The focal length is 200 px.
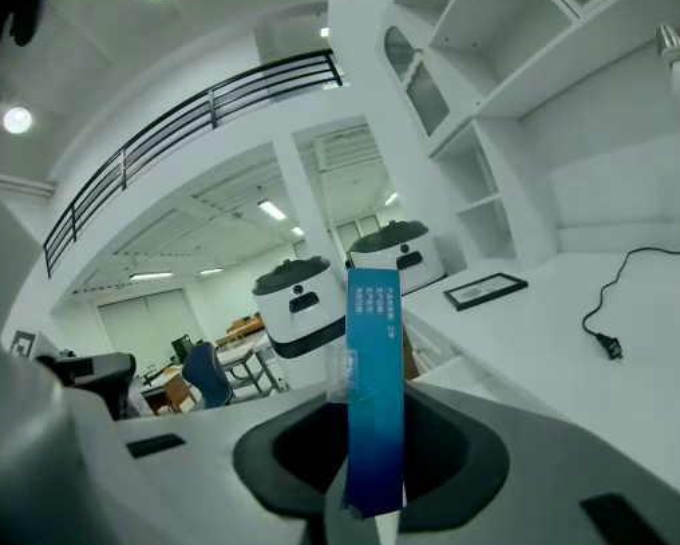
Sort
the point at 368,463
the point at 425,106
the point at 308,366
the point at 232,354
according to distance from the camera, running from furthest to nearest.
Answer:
the point at 232,354 > the point at 308,366 > the point at 425,106 > the point at 368,463

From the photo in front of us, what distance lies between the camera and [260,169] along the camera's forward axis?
2643 millimetres

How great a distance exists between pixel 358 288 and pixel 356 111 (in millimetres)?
2392

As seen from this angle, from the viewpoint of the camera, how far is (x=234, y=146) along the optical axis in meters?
1.807

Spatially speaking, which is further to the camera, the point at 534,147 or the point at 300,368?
the point at 300,368

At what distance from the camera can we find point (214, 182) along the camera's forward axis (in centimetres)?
227.8

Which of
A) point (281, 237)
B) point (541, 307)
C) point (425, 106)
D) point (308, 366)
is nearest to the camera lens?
point (541, 307)

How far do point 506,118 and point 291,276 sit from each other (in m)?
1.162

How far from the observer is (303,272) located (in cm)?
113.0

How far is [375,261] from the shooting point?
114.2 centimetres

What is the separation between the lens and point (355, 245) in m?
1.291

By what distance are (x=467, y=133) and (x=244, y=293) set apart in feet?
18.630

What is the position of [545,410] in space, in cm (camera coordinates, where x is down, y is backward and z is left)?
(15.3, -12.4, -22.1)

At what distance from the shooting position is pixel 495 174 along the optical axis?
0.445 metres

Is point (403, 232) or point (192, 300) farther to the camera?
point (192, 300)

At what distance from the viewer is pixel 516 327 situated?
273 mm

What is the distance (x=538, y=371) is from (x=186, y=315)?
7036mm

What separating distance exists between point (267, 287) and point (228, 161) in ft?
5.248

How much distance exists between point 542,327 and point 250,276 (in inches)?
223.86

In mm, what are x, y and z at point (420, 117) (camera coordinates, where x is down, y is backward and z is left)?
(-623, -652, -296)

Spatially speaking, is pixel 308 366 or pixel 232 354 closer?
pixel 308 366

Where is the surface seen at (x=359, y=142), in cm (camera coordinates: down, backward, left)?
(-186.6, -263.8, -22.8)

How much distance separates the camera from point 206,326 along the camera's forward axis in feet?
17.095
